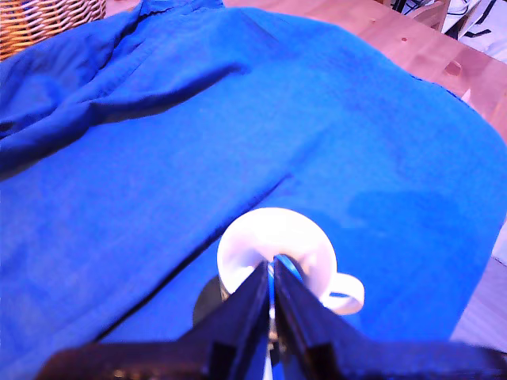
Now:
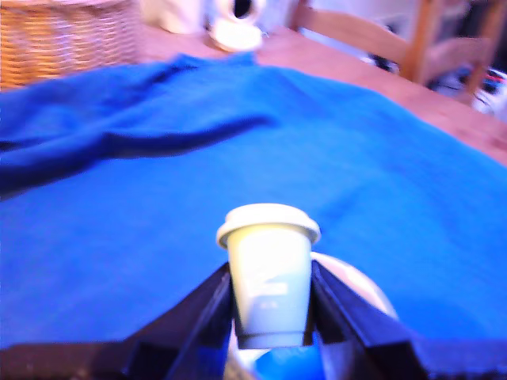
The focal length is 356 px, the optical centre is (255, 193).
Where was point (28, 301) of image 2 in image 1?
[63, 258]
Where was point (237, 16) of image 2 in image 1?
out of view
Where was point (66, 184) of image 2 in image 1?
[65, 153]
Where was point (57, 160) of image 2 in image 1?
[54, 135]
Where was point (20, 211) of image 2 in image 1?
[33, 184]
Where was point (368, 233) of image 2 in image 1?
[327, 173]
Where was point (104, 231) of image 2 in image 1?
[108, 194]
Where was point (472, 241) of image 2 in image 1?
[412, 171]
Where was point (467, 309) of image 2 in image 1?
[400, 229]
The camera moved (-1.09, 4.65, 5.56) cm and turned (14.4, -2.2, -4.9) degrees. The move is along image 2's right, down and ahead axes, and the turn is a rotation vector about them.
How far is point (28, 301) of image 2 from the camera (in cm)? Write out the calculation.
Match in image 1: (63, 258)
Lens distortion: small
With the camera's turn undone = (63, 258) rotated by (-14.4, 2.2, 4.9) degrees = (58, 337)
Disparity in y = 337 - 301 = 36 px
Pixels from centre = 337 - 193 = 144 px
Depth = (focal length × move down - pixels from centre × move ahead) / disparity = (356 × 4.65 - 144 × 5.56) / 36 = (1655.4 - 800.64) / 36 = 854.76 / 36 = 23.7 cm
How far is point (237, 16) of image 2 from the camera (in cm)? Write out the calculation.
Match in image 1: out of view, so can't triangulate
Estimated depth ≈ 60.6 cm
